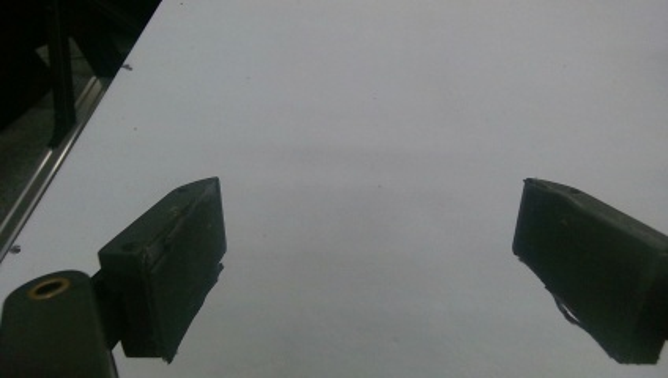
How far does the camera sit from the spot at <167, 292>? 2.7 inches.
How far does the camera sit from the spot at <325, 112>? 7.8 inches.
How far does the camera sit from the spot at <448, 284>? 5.6 inches.
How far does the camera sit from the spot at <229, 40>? 9.3 inches.
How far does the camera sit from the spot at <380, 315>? 5.2 inches.
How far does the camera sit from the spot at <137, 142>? 7.1 inches.
